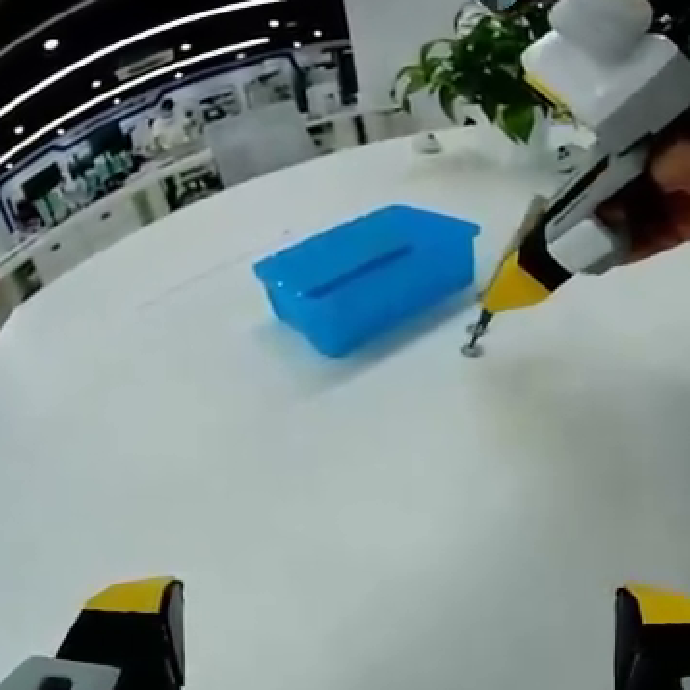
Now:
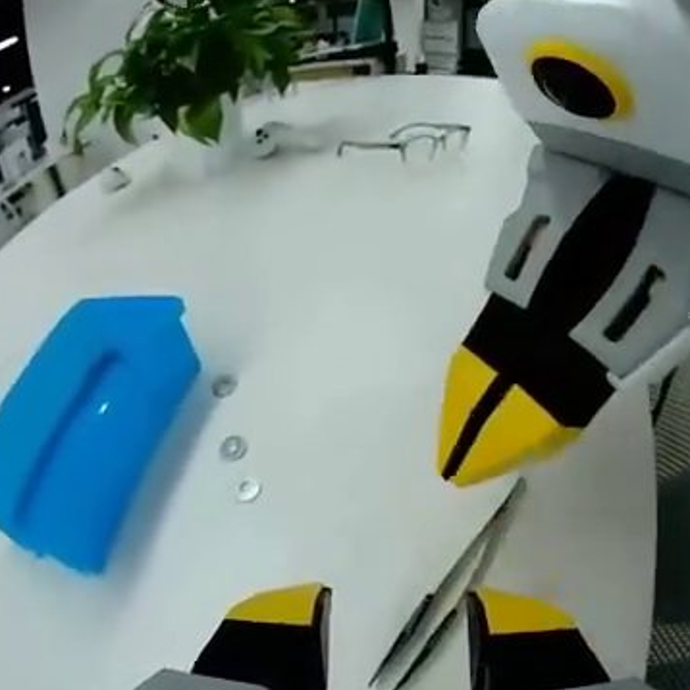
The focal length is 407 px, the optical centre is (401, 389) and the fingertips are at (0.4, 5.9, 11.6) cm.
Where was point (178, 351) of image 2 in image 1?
[462, 262]
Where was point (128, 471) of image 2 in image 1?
[394, 311]
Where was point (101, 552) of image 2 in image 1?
[344, 349]
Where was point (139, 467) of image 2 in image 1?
[402, 315]
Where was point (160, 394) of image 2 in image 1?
[439, 278]
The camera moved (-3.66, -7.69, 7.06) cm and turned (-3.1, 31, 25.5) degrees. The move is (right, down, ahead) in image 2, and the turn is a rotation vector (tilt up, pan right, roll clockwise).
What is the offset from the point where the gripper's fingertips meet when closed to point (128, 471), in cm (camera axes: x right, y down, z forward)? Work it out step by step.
Match in image 1: (394, 311)
Lens distortion: too large to triangulate
Estimated depth ≈ 18.4 cm
Right of the camera ≈ -15.0 cm
Down from the camera ≈ 4.5 cm
Offset = (right, down, depth) - fingertips = (-15.0, 4.5, 18.4) - (0.4, 5.9, 11.6) = (-15.4, -1.4, 6.8) cm
Would the fingertips close on that exact spot? no
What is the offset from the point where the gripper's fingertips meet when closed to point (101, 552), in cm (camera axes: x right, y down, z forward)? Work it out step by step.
Match in image 1: (344, 349)
Lens distortion: too large to triangulate
Estimated depth ≈ 15.9 cm
Right of the camera ≈ -15.9 cm
Down from the camera ≈ 8.6 cm
Offset = (right, down, depth) - fingertips = (-15.9, 8.6, 15.9) - (0.4, 5.9, 11.6) = (-16.3, 2.7, 4.3) cm
Would the fingertips close on that exact spot? no
